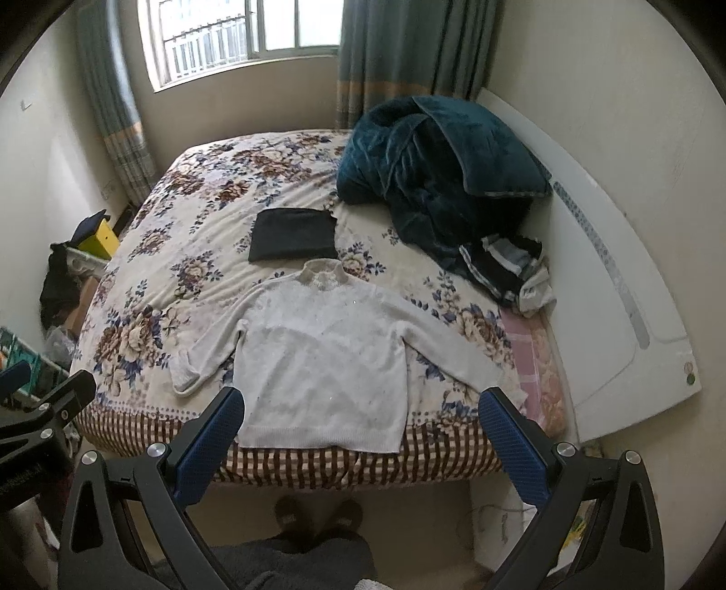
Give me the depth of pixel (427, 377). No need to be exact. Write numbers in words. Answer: eighty centimetres
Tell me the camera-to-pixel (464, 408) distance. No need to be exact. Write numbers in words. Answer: seventy-five centimetres
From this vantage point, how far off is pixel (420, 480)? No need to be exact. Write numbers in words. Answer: sixty-seven centimetres
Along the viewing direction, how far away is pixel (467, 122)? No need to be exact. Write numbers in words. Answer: eighty-nine centimetres
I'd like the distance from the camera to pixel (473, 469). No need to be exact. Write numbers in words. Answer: sixty-seven centimetres
